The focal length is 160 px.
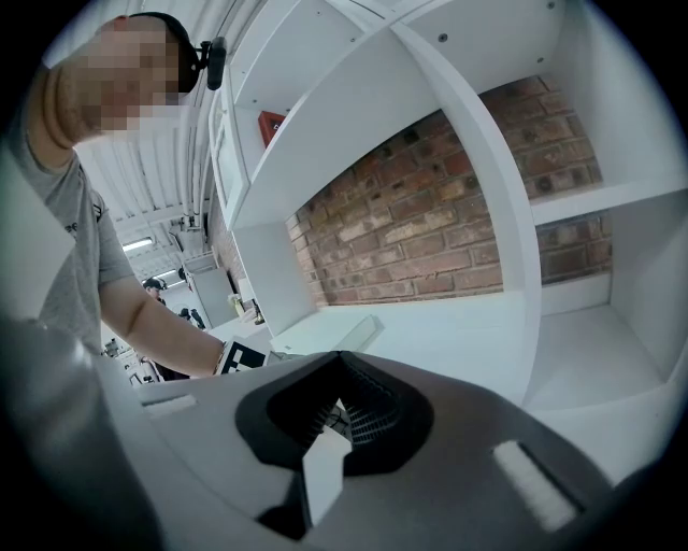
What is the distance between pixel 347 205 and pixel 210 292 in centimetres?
244.8

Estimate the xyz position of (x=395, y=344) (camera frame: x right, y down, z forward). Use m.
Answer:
(0.137, 0.191, 0.411)

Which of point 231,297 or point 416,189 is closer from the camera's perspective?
point 416,189

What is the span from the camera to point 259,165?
0.942 ft

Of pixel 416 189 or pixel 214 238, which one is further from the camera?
pixel 214 238

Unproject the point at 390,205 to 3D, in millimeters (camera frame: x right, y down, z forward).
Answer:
(137, -205, 450)

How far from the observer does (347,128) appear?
26.1 cm

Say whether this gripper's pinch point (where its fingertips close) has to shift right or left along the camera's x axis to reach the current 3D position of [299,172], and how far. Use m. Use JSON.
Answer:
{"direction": "left", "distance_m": 0.109}

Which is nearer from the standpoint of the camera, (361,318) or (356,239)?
(361,318)

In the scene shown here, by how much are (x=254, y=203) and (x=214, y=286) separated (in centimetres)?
230.3

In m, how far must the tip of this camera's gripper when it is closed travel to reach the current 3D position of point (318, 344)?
0.357

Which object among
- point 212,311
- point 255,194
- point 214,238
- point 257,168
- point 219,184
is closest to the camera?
point 257,168

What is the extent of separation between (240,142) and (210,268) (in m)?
3.660

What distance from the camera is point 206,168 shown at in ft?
4.250

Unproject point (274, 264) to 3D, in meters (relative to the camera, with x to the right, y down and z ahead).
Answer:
(-0.289, -0.042, 0.642)

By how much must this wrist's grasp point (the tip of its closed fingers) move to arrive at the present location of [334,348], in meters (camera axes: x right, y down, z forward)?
(-0.018, 0.135, 0.287)

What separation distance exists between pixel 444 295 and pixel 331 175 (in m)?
0.491

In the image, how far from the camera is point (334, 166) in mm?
398

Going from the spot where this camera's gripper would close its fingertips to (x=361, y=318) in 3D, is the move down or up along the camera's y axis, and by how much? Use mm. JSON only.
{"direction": "down", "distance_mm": 83}

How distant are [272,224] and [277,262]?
16.9cm

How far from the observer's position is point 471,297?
0.323 metres

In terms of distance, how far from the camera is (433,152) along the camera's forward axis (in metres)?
0.324

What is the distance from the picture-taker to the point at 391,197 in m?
0.440

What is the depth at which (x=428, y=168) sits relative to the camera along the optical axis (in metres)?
0.349

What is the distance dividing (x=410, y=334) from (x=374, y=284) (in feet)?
0.722

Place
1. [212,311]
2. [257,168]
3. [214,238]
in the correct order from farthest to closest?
1. [214,238]
2. [212,311]
3. [257,168]

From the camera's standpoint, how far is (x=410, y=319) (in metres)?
0.435
